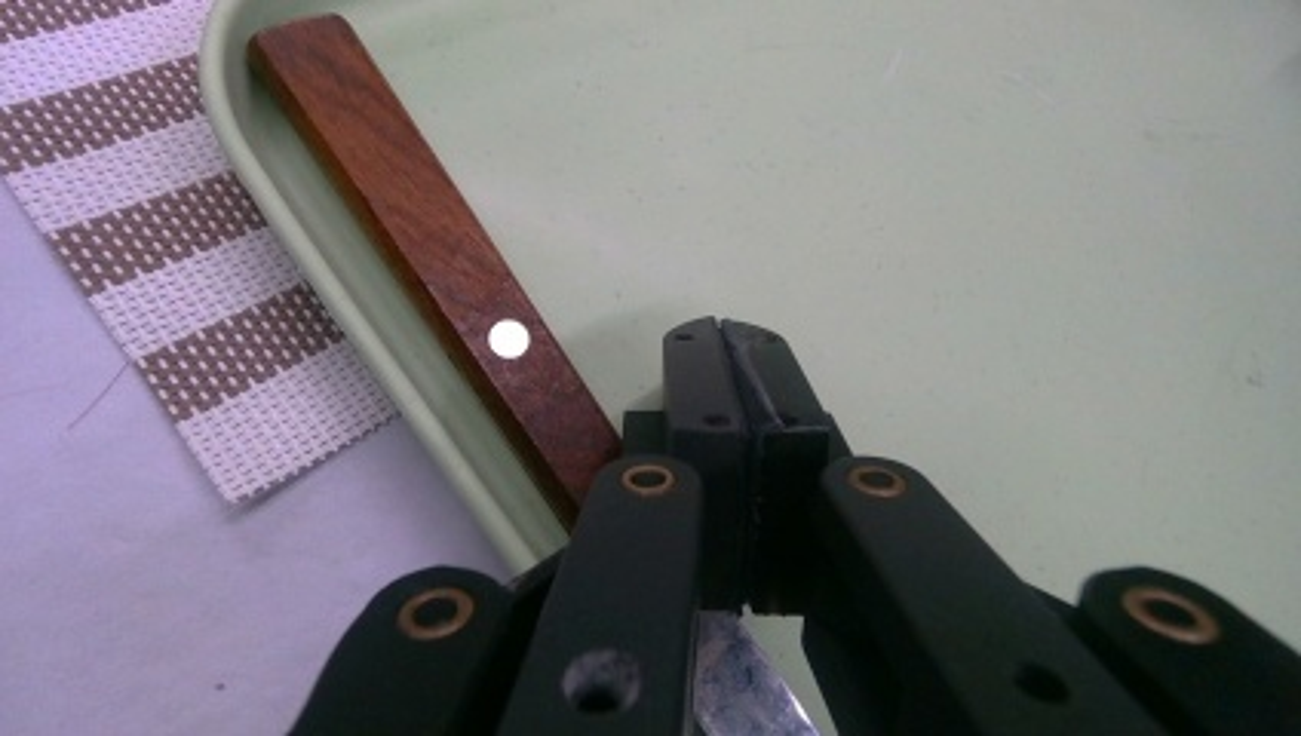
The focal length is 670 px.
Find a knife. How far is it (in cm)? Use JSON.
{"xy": [446, 277], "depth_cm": 9.7}
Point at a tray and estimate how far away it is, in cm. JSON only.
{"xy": [949, 197], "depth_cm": 15.1}
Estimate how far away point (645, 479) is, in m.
0.072
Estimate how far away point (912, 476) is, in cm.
7.2
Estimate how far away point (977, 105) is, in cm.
16.6
